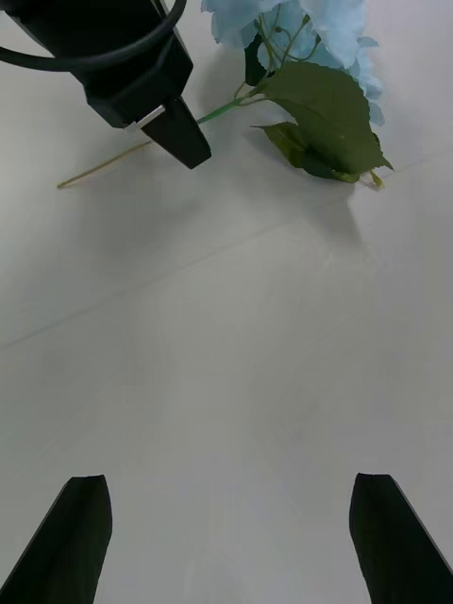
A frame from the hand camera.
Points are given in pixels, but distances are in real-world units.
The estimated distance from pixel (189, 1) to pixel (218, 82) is 12 cm.
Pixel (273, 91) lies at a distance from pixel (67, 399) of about 27 cm.
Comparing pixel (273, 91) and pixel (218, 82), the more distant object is pixel (218, 82).
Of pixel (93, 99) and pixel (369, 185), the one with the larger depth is pixel (369, 185).
